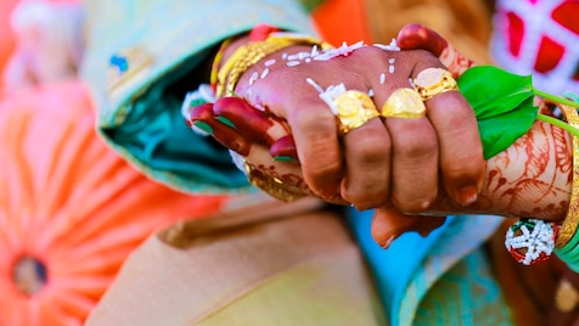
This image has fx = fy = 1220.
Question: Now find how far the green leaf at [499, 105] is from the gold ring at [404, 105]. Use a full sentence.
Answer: A string stretched from the gold ring at [404, 105] to the green leaf at [499, 105] would measure 2.0 inches.

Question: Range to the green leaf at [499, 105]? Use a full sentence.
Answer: The estimated depth of the green leaf at [499, 105] from the camera is 20.8 inches.

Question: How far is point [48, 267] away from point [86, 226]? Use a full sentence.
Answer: Point [48, 267] and point [86, 226] are 1.2 inches apart.

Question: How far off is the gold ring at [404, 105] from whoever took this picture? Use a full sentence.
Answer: From where the picture was taken, the gold ring at [404, 105] is about 19.8 inches away.

